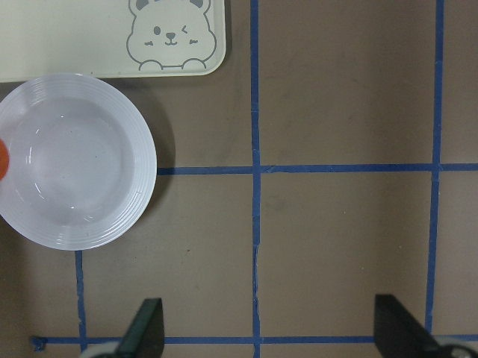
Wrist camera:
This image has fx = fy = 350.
how much do i slide the jaws over and up or down so they're lined up on the round plate near (x=77, y=184)
=> Left 232 mm, up 16 mm
How much does the wrist need to advance for the fingertips to be even with the round plate near (x=77, y=184)?
=> 308 mm
